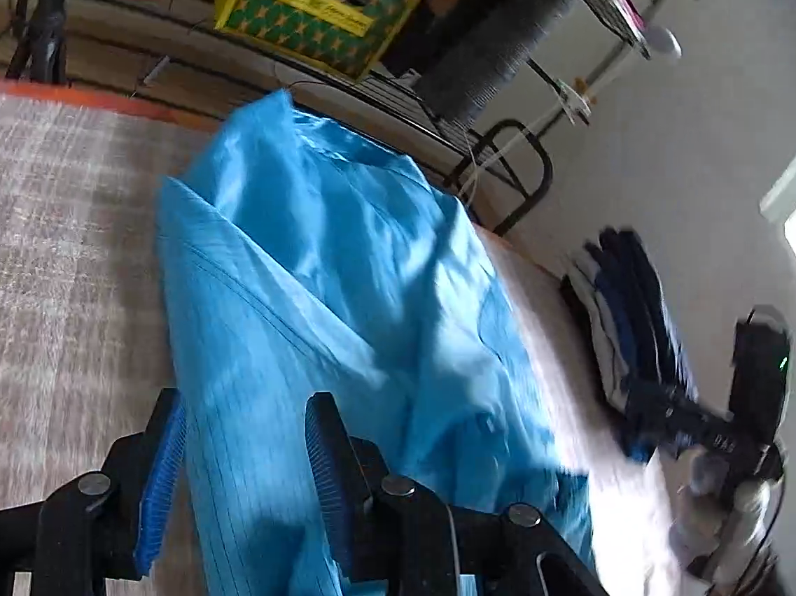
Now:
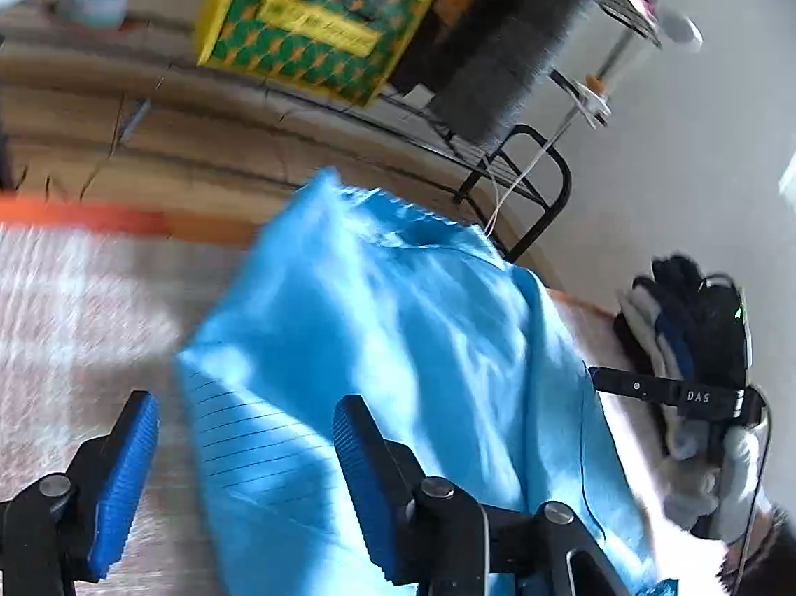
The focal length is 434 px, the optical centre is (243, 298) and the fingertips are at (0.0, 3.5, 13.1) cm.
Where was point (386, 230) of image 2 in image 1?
[334, 149]
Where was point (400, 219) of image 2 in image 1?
[348, 143]
